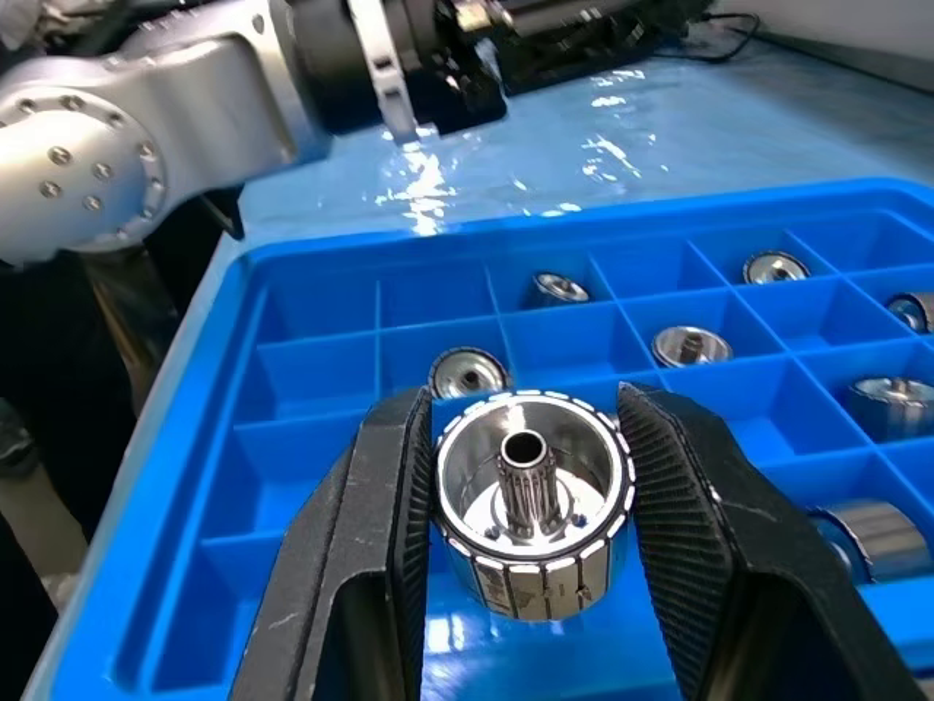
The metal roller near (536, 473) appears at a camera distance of 87 mm.
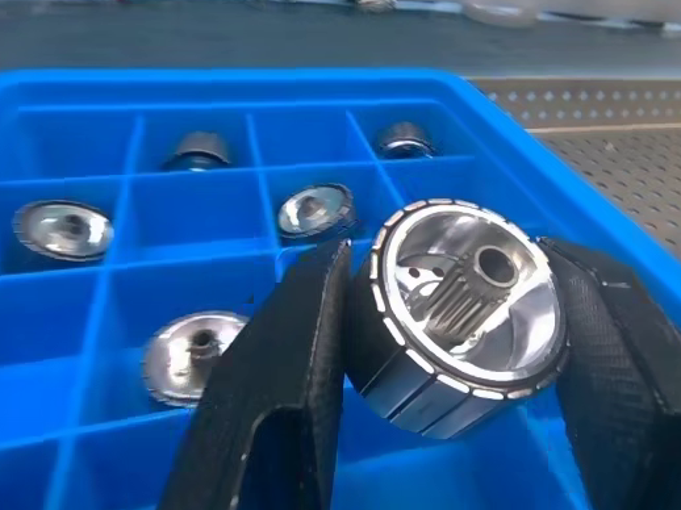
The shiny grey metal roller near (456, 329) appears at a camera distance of 85 mm.
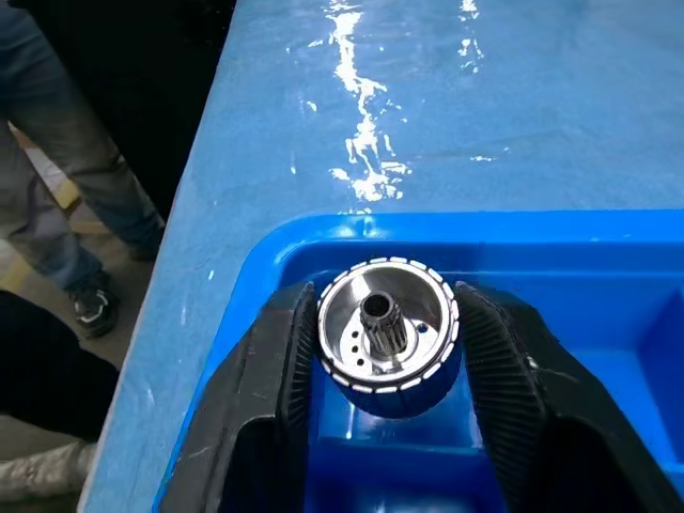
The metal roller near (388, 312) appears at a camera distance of 88 mm.
